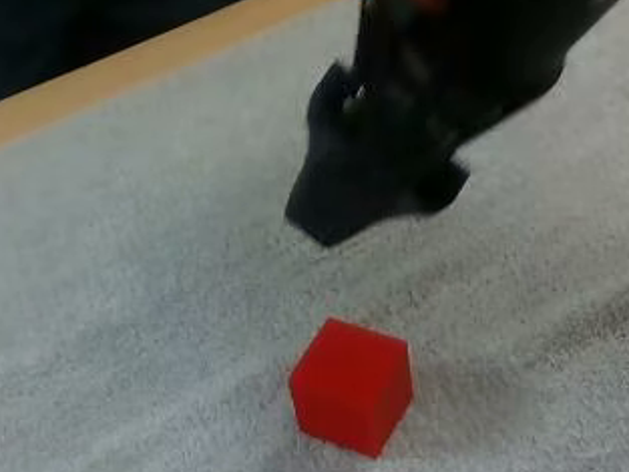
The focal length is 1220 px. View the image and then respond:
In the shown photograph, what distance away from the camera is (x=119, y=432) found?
0.54 metres

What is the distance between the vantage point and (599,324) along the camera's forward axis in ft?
1.78

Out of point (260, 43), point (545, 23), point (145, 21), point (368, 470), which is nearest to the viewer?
point (545, 23)

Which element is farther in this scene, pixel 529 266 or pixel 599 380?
pixel 529 266

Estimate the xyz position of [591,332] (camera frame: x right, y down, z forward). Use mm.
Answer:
(124, 43, 542)

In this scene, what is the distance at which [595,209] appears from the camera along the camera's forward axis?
59.3cm

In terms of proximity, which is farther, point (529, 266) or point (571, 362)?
point (529, 266)

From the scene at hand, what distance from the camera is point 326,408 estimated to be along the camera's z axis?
0.50m

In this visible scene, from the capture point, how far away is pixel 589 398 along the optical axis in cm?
51.7

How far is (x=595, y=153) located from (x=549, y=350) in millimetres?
128

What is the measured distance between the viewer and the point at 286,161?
64.4 centimetres

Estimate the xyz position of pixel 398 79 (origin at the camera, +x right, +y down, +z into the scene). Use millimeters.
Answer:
(25, -46, 369)

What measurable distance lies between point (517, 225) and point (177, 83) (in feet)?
0.72

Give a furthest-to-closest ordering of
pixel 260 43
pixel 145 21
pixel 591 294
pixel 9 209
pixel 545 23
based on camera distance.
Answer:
1. pixel 145 21
2. pixel 260 43
3. pixel 9 209
4. pixel 591 294
5. pixel 545 23

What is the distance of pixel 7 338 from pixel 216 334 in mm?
100

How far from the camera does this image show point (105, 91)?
0.71m

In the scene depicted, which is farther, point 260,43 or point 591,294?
point 260,43

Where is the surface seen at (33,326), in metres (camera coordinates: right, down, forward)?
(-0.133, 0.043, 0.587)

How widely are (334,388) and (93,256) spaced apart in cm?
17.5

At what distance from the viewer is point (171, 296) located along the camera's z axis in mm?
589

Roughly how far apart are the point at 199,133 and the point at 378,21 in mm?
312

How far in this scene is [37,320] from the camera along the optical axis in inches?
23.20

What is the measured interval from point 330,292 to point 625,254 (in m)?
0.14
